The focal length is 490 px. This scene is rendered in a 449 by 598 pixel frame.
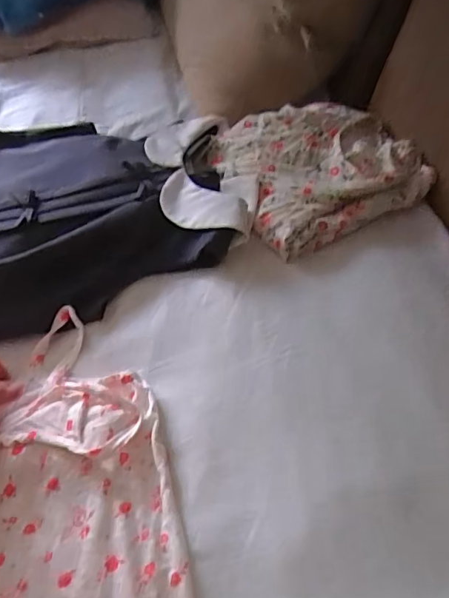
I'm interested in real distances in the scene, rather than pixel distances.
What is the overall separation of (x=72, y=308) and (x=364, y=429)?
336 mm

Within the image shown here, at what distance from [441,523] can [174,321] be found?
320mm

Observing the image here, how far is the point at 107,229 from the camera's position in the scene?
60.5cm

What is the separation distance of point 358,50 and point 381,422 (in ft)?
2.003

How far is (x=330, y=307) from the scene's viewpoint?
0.538 meters

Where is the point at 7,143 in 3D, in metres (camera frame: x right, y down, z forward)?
(-0.334, -0.239, 0.746)

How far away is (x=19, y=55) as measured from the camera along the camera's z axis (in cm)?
92.6

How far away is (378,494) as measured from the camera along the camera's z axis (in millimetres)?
426

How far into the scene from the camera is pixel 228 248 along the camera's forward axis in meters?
0.597

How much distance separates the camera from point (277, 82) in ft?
2.686

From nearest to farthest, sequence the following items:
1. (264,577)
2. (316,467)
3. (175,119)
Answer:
(264,577) → (316,467) → (175,119)

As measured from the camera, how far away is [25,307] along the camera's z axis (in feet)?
1.813

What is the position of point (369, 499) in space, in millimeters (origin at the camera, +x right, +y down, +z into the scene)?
(125, 173, 425)

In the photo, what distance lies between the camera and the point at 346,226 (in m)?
0.605

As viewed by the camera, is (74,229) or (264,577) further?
(74,229)

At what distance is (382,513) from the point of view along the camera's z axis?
16.46 inches

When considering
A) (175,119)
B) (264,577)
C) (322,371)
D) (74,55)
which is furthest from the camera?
(74,55)

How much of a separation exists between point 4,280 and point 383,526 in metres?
0.456

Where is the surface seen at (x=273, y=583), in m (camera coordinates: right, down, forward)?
(0.040, 0.231, 0.398)

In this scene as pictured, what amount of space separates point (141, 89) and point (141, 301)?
18.05 inches

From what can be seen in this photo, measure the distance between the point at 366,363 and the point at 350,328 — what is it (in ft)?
0.135

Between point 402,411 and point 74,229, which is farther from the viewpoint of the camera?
point 74,229

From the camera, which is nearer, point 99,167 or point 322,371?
point 322,371
